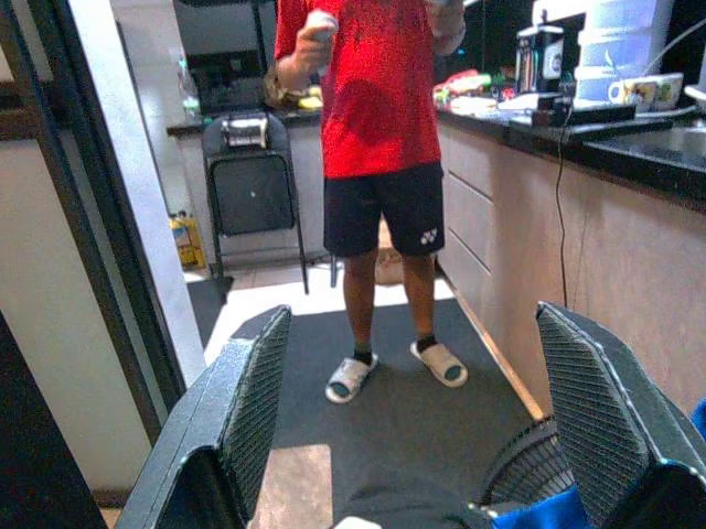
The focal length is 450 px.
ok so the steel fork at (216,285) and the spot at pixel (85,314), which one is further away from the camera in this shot I'd need a view that shows the steel fork, and this one doesn't.
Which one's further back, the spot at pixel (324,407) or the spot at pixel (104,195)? The spot at pixel (324,407)
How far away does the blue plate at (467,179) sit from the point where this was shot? This photo doesn't show any blue plate.
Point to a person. (382,164)
